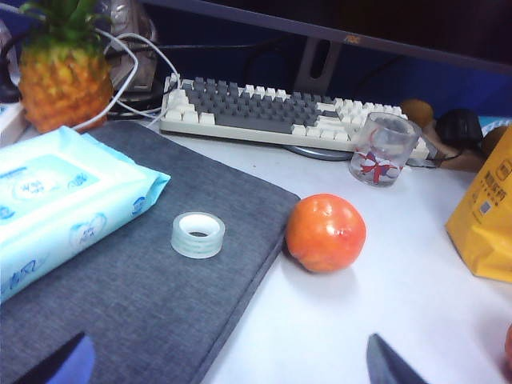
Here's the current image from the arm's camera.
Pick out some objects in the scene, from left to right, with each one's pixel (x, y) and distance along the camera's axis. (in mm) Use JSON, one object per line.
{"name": "light blue wipes pack", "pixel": [62, 190], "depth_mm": 294}
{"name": "pineapple", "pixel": [65, 80], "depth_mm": 417}
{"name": "dark gray mat", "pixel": [151, 313], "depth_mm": 265}
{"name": "clear tape roll", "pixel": [194, 234], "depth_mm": 328}
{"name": "white and gray keyboard", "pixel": [209, 107], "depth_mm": 561}
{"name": "red tomato", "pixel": [324, 232], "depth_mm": 326}
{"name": "clear glass cup", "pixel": [385, 142], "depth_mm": 515}
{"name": "black computer mouse", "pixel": [461, 128], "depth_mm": 671}
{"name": "black computer monitor", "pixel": [472, 34], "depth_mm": 561}
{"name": "yellow bag", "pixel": [480, 227], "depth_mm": 413}

